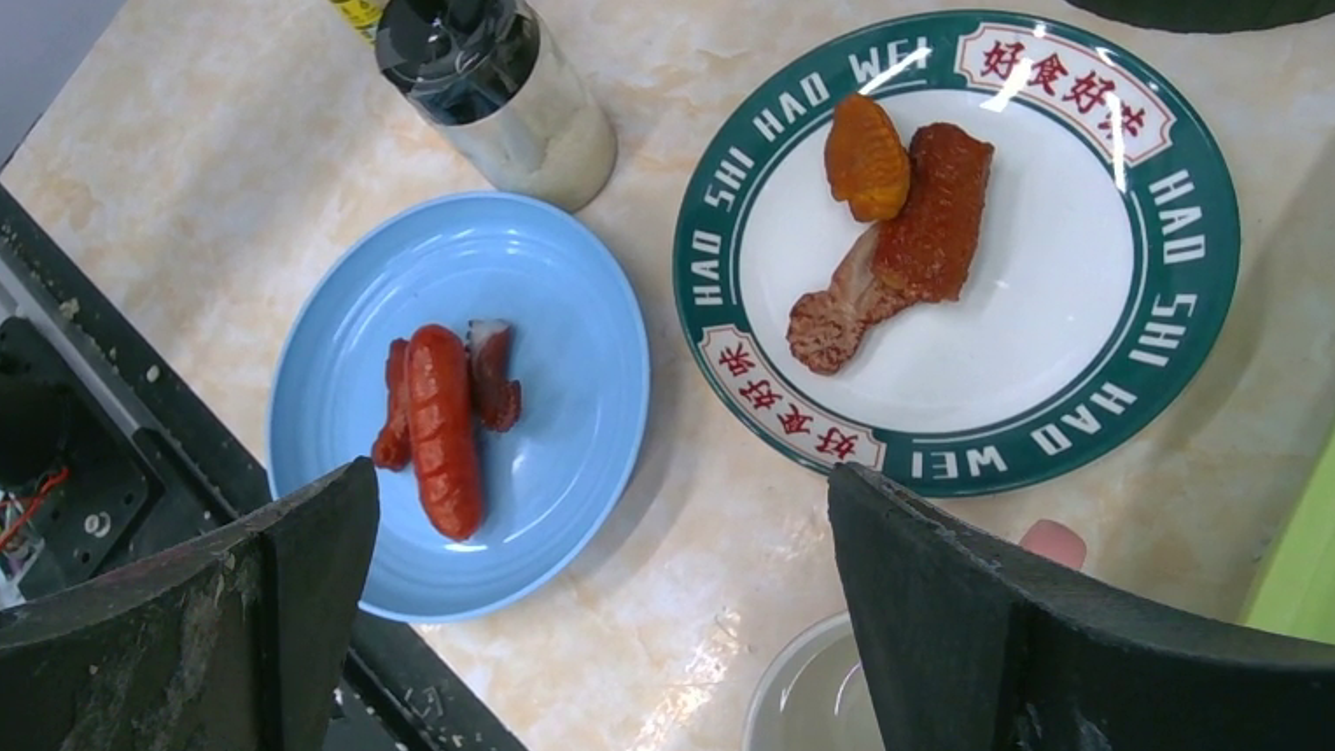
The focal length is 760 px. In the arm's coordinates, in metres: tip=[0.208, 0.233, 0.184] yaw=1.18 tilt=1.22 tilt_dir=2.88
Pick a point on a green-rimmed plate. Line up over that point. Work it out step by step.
Green-rimmed plate: at (1017, 336)
Spot straight below the gripper: (753, 558)
Gap right in the picture ≈ 0.107 m
Gap up in the picture ≈ 0.077 m
Picture right, in the arm's axes = (cos(yaw), sin(yaw)) = (cos(1.18), sin(1.18)) = (0.381, 0.925)
Picture up, in the arm's axes = (-sin(yaw), cos(yaw)) = (-0.925, 0.381)
Move = gap right × picture right + gap up × picture up = 0.107 × (0.381, 0.925) + 0.077 × (-0.925, 0.381) = (-0.030, 0.128) m
Target = tip + move = (0.208, 0.233) + (-0.030, 0.128) = (0.178, 0.361) m
Length of the move = √((-0.030)² + 0.128²) = 0.131 m
Lined up before moving (within 0.02 m)? 0.131 ≥ 0.02, so no
